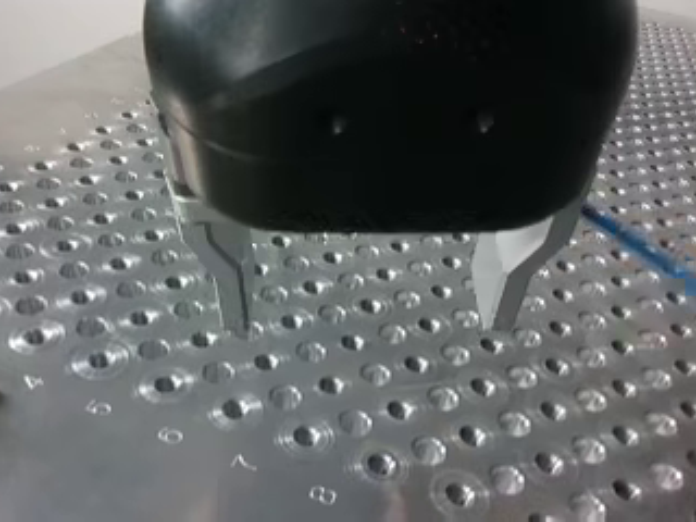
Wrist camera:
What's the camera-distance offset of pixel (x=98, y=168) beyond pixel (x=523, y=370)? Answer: 5.8 centimeters
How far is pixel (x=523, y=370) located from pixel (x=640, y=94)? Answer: 30.8 centimeters
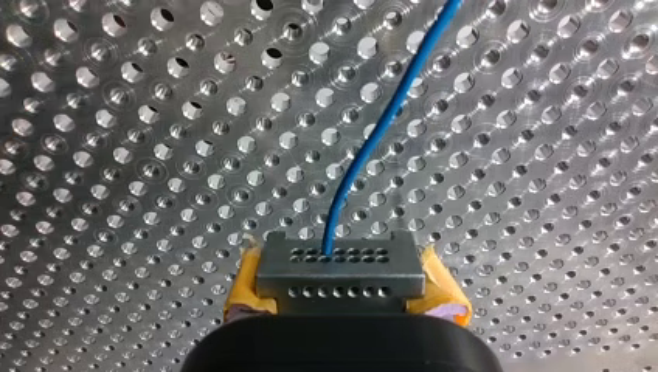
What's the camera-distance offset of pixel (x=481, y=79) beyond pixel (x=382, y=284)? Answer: 8.8 centimeters
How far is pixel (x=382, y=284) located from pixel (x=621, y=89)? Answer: 16.2 centimeters
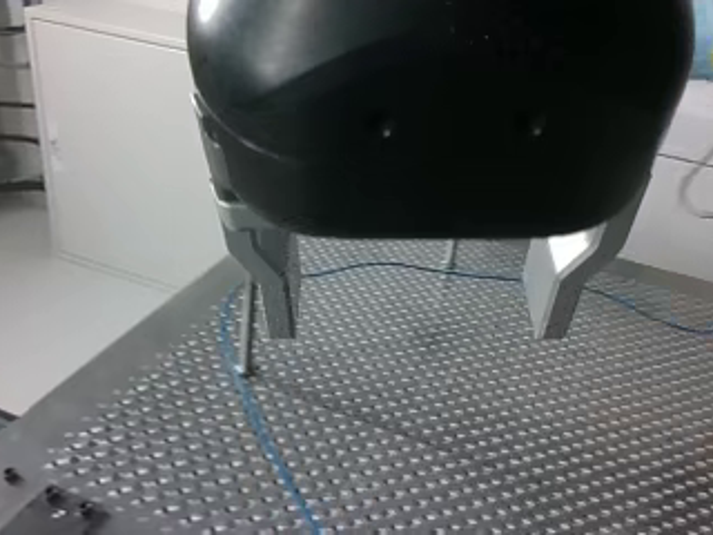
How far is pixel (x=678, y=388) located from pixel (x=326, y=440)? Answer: 38.4 centimeters
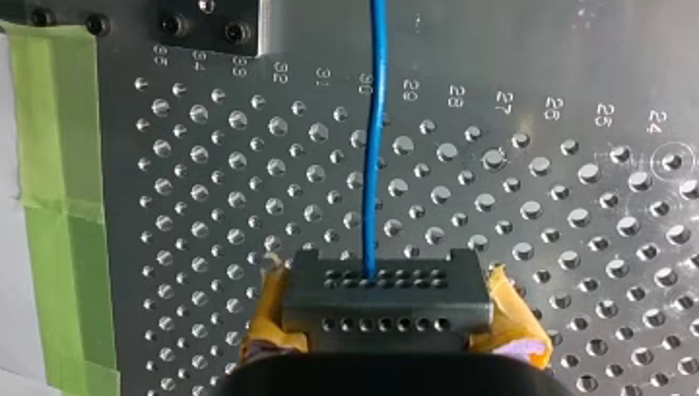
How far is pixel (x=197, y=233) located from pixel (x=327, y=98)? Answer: 10.3 centimeters
